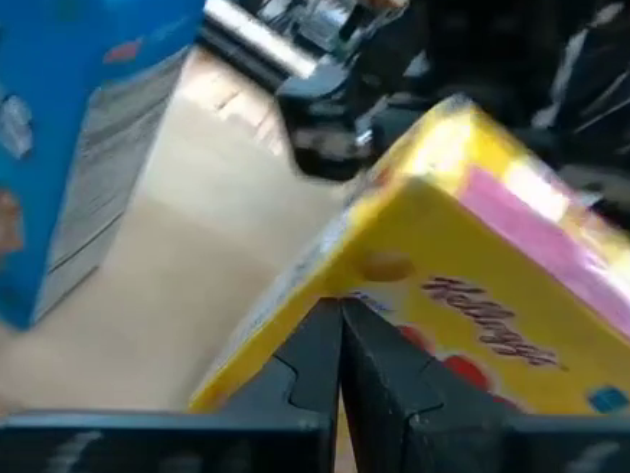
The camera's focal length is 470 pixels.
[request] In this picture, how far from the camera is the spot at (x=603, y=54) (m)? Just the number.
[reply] 0.20
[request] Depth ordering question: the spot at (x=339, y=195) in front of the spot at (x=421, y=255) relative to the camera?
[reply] No
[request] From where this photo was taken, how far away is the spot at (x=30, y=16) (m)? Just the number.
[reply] 0.08
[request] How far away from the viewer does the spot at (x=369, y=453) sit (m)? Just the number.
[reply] 0.08
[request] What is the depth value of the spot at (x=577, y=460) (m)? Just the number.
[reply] 0.04
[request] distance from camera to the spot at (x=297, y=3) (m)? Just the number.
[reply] 2.50
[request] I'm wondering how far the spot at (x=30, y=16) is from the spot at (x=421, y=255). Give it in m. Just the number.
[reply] 0.09
